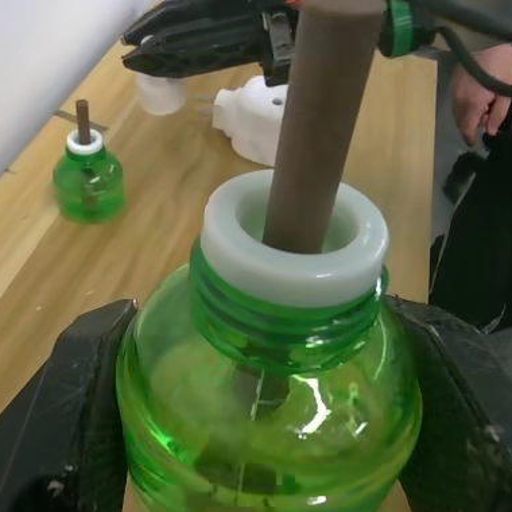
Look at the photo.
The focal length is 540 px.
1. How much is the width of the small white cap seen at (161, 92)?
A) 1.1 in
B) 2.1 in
A
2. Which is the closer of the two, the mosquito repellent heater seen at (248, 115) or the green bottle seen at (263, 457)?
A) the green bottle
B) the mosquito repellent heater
A
